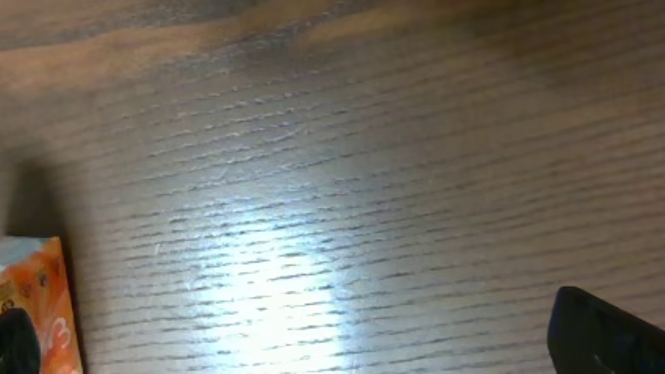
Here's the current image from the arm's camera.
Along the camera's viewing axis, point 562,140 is 6 inches out.
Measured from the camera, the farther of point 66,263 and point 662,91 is point 66,263.
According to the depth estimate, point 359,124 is 6 inches from the camera.
